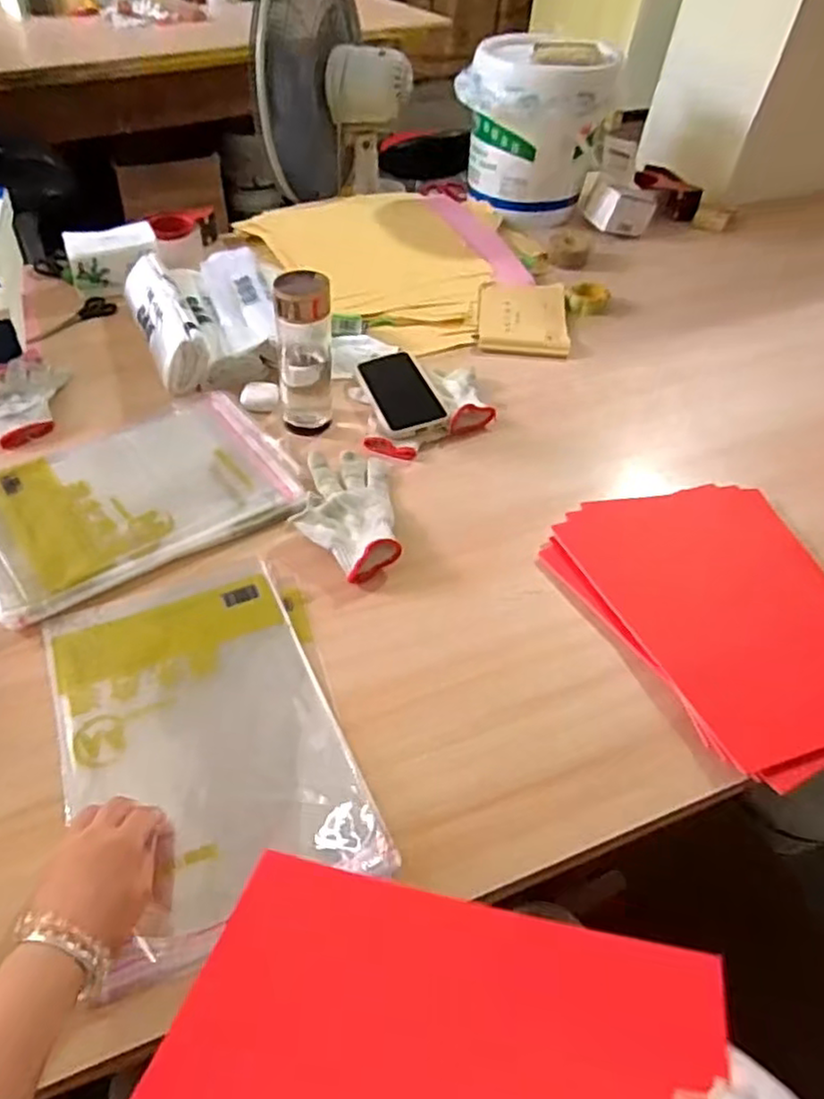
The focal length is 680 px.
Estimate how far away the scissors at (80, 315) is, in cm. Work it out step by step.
Opposite edges: (28, 339), (118, 306)
Physical size across the line of sight: about 15.0 cm
Size in pixels = sqrt((118 - 28)^2 + (339 - 306)^2) = 96 px
Distance = focal length * physical size / size in pixels = 680 * 15.0 / 96 = 106.2 cm
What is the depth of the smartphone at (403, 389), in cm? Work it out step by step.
Opposite edges: (382, 355), (423, 431)
Physical size across the line of sight: about 11.4 cm
Size in pixels = sqrt((423 - 382)^2 + (431 - 355)^2) = 86 px
Distance = focal length * physical size / size in pixels = 680 * 11.4 / 86 = 90.1 cm
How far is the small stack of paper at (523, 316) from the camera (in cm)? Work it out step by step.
Opposite edges: (476, 320), (567, 320)
Physical size across the line of sight: about 14.1 cm
Size in pixels = 567 - 476 = 91 px
Distance = focal length * physical size / size in pixels = 680 * 14.1 / 91 = 105.4 cm
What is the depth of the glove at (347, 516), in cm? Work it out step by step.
Opposite edges: (349, 451), (349, 583)
Physical size across the line of sight: about 14.5 cm
Size in pixels = 583 - 451 = 132 px
Distance = focal length * physical size / size in pixels = 680 * 14.5 / 132 = 74.7 cm
